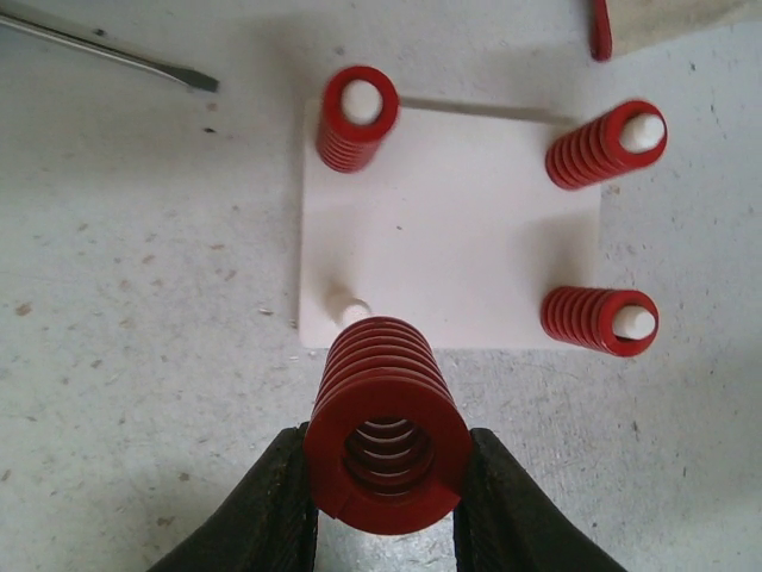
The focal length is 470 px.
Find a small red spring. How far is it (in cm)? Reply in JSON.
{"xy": [588, 155], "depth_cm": 21.3}
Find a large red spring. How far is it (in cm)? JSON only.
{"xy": [387, 441], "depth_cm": 10.2}
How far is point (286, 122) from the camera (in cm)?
23.4
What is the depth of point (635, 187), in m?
0.27
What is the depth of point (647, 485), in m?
0.28
